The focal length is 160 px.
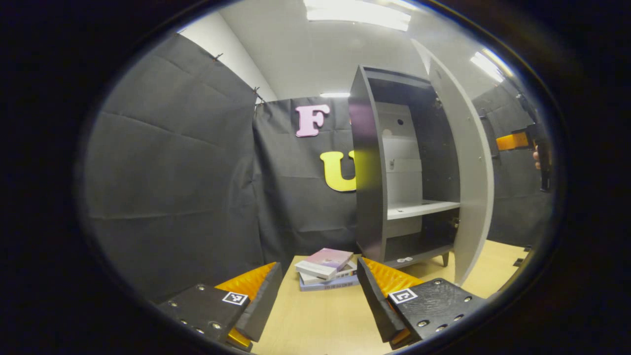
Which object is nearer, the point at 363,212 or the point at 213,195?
the point at 363,212

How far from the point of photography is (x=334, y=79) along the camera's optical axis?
2341 millimetres

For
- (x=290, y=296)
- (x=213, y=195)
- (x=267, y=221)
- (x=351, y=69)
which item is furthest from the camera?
(x=351, y=69)

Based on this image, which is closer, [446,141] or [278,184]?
[446,141]

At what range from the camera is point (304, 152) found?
109.7cm

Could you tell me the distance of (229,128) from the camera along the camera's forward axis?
0.870m

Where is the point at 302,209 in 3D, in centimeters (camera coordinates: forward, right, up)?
(97.7, -7.4, -21.7)

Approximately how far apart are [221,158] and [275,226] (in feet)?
1.907

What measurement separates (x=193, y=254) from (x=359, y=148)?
2.914ft

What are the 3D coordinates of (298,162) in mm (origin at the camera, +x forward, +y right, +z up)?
(1071, -104, 133)

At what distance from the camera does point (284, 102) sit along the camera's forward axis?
1.266 metres

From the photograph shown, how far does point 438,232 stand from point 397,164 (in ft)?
1.417

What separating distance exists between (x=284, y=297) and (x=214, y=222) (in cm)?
52.2

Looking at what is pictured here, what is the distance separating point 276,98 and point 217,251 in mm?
3009

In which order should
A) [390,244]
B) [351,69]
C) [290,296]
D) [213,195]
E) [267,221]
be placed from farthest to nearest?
[351,69] → [267,221] → [213,195] → [390,244] → [290,296]

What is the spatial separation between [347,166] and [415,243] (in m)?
0.707

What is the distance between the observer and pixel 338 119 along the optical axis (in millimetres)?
1171

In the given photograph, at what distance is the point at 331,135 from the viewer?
44.57 inches

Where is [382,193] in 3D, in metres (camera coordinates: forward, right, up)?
(0.378, 0.177, -0.041)

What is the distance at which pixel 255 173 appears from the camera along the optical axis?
102.3 centimetres

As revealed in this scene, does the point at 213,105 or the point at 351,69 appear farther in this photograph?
the point at 351,69

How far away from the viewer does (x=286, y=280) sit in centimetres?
53.8

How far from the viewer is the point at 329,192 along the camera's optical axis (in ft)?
3.275
